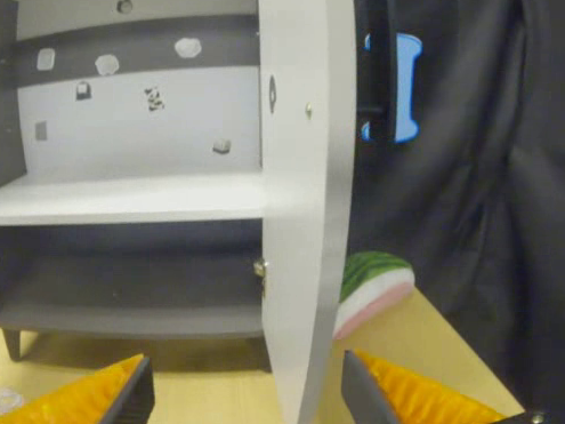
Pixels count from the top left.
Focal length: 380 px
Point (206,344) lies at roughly 26 inches from the camera.
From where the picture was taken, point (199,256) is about 30 inches away.
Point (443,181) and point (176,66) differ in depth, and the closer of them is point (176,66).
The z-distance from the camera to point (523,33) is 29 inches.
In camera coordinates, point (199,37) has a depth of 24 inches.
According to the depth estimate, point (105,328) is 21 inches from the camera.
